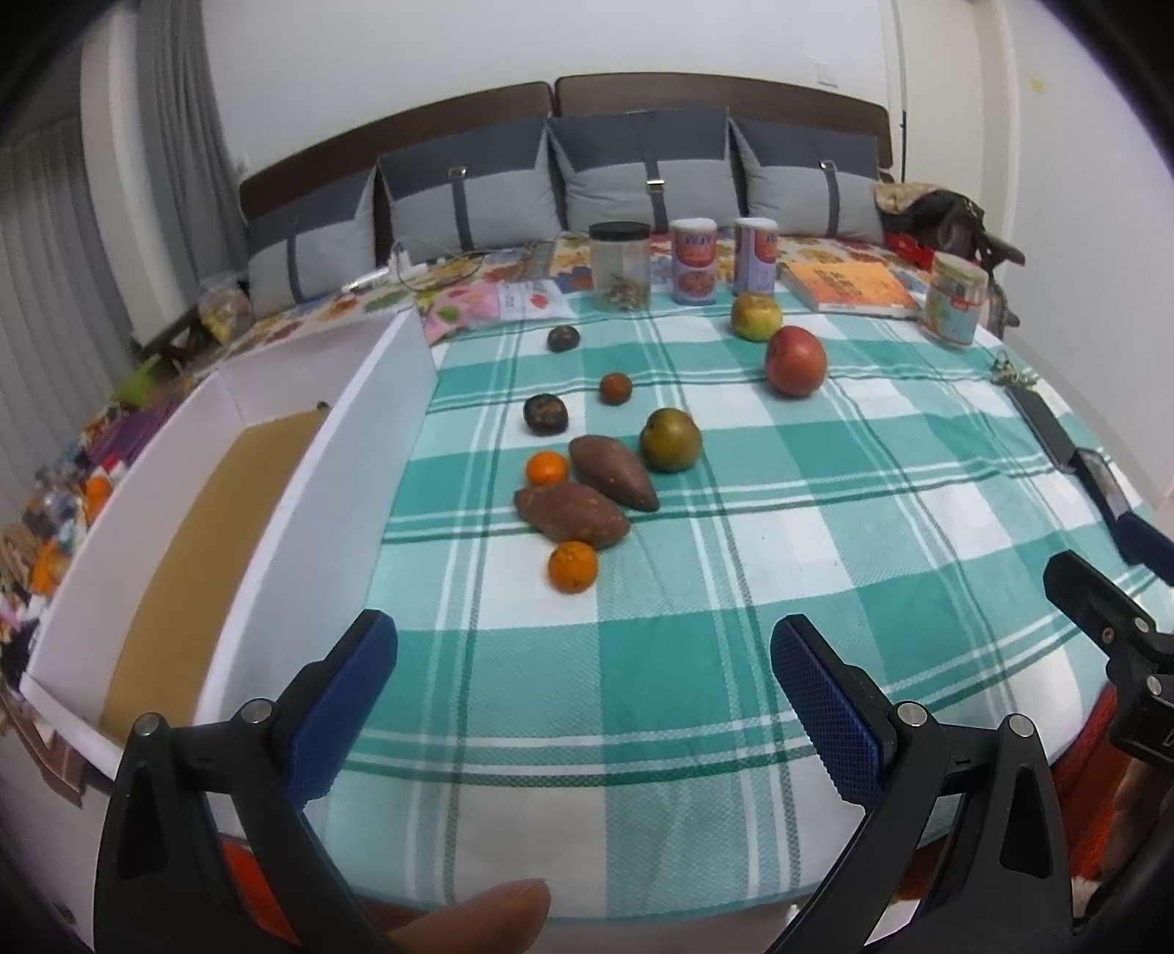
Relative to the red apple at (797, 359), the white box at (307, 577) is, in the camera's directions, 36.0 centimetres left, 17.1 centimetres down and 14.7 centimetres back.
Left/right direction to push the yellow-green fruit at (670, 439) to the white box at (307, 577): left.
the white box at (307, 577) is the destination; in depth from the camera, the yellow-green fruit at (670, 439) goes closer
